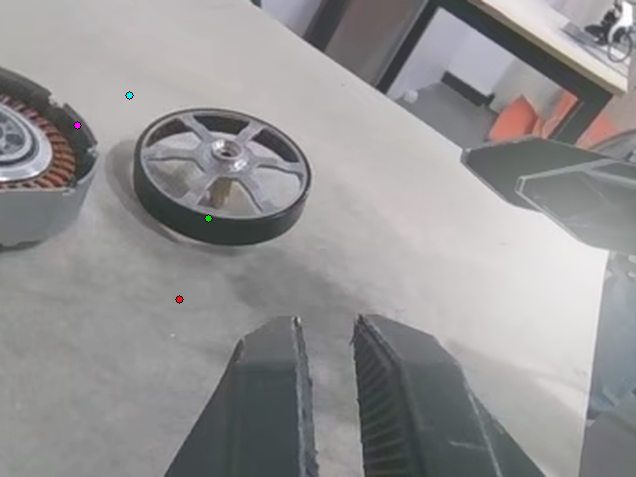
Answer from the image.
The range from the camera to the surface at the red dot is 25.0cm.
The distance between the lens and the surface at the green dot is 27.8cm.
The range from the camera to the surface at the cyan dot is 37.0cm.
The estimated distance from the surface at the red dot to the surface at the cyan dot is 16.3cm.
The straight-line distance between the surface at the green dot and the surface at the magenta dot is 6.1cm.
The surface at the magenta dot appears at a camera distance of 26.7cm.
